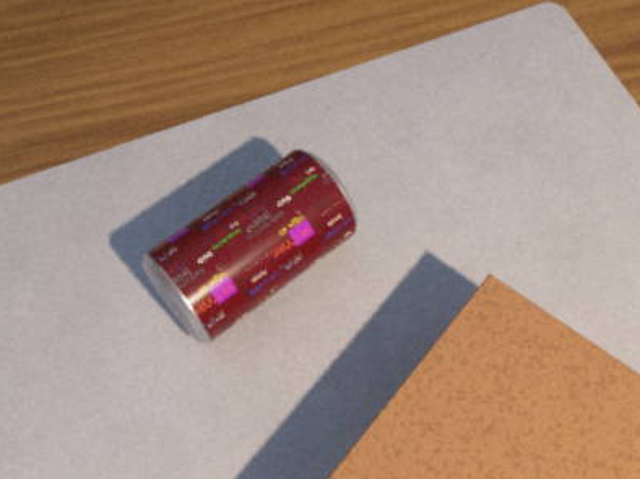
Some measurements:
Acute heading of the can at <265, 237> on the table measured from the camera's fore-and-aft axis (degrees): 52 degrees
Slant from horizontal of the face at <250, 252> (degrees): 31 degrees
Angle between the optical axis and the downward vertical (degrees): 28 degrees
